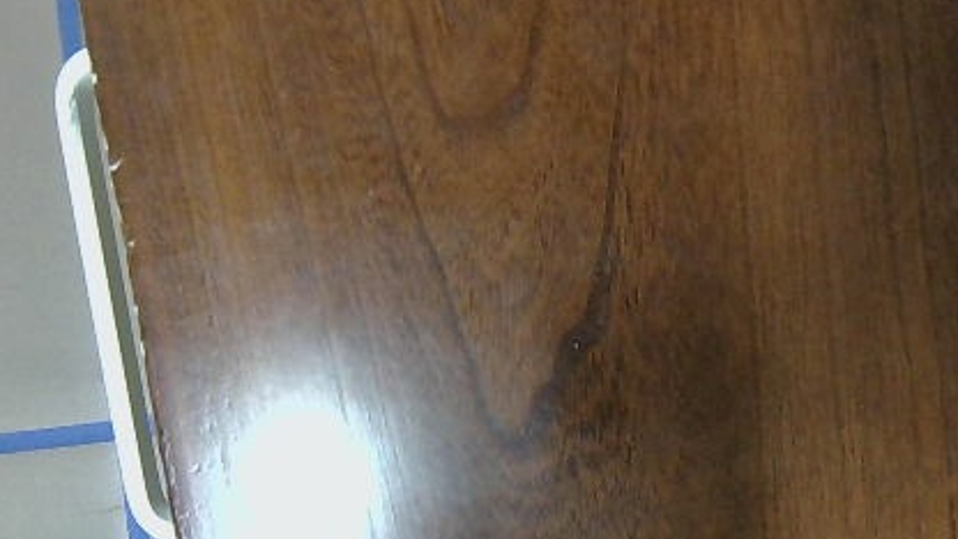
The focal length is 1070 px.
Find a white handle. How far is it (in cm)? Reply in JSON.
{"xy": [86, 164], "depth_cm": 38.2}
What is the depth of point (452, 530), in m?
0.307
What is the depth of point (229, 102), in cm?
29.5
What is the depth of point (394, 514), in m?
0.306
